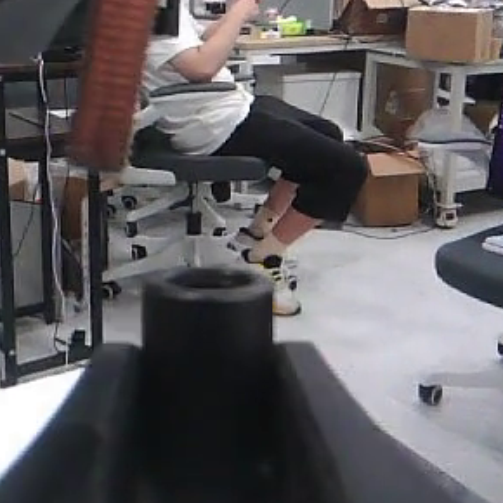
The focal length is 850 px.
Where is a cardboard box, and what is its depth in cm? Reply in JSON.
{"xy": [389, 195], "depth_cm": 327.4}
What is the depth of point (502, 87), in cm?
361.3
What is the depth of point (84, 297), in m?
2.490
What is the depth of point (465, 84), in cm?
335.6
